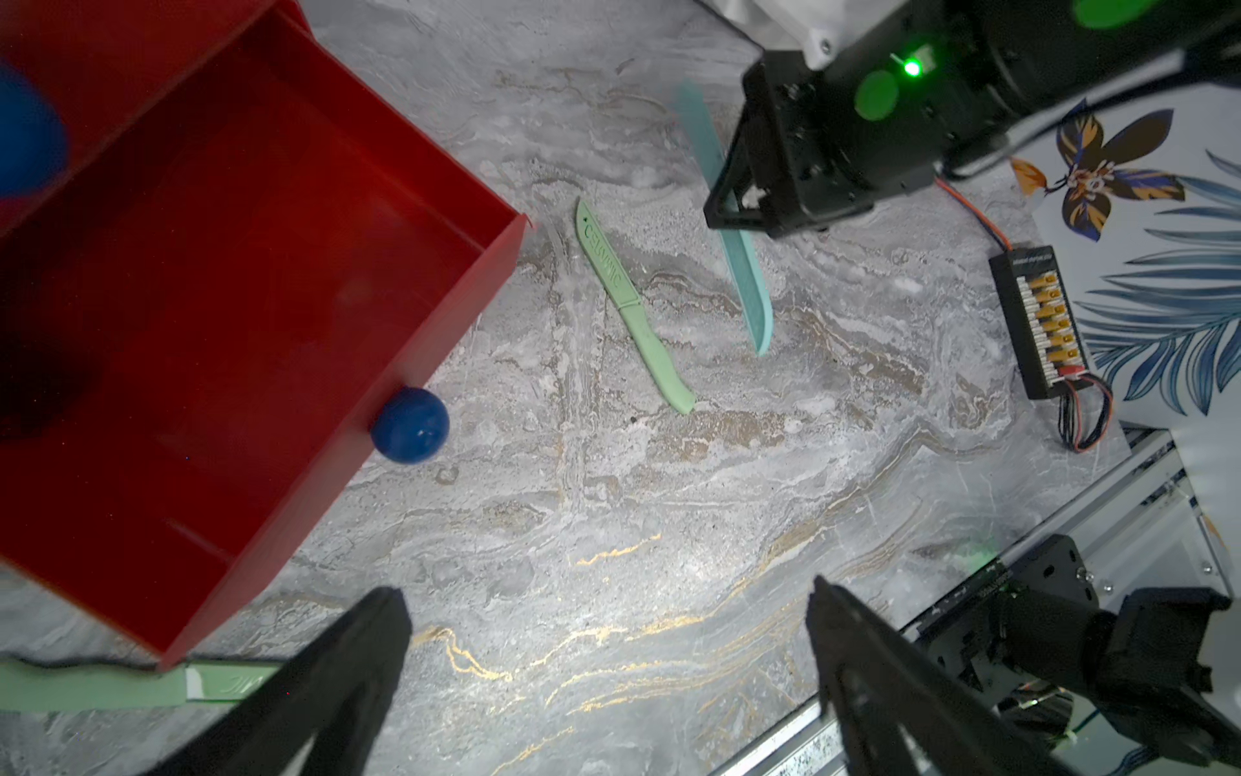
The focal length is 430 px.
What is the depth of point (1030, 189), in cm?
51.7
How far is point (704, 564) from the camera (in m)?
0.320
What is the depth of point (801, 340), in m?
0.368
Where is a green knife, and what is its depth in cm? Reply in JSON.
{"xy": [601, 254], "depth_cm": 32.9}
